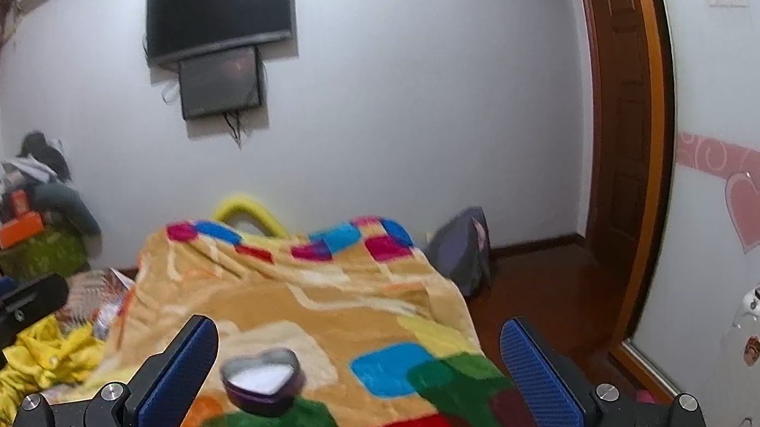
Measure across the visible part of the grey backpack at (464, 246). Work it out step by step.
Real size ~ 34.3 cm
Endpoints: (445, 223), (490, 276)
Apparent size = sqrt((490 - 445)**2 + (276 - 223)**2) = 70 px
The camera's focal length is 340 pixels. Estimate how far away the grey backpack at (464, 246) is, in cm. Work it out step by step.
Distance from the camera = focal length * real size / apparent size = 340 * 34.3 / 70 = 166.6 cm
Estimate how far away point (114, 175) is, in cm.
145.7
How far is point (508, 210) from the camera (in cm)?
181.7
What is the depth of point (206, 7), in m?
1.215
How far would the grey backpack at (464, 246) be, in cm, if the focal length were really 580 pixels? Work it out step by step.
Distance from the camera = focal length * real size / apparent size = 580 * 34.3 / 70 = 284.2 cm
